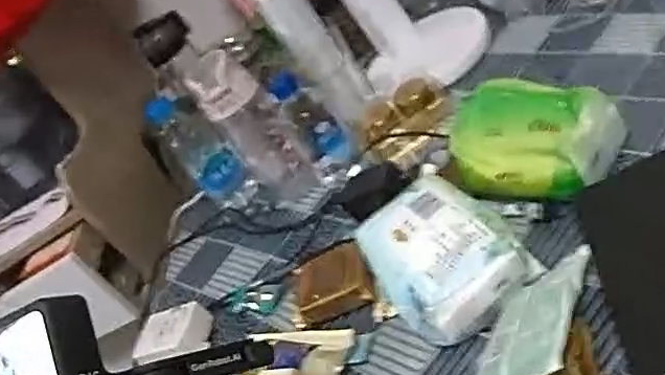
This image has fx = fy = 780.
The way the white desk lamp must go, vertically in the frame, to land at the green tissue pack is down.
To be in the horizontal centre of the wrist-camera image, the white desk lamp would need to be nudged to the left.
the depth move for the white desk lamp to reach the green tissue pack, relative to the camera, is closer
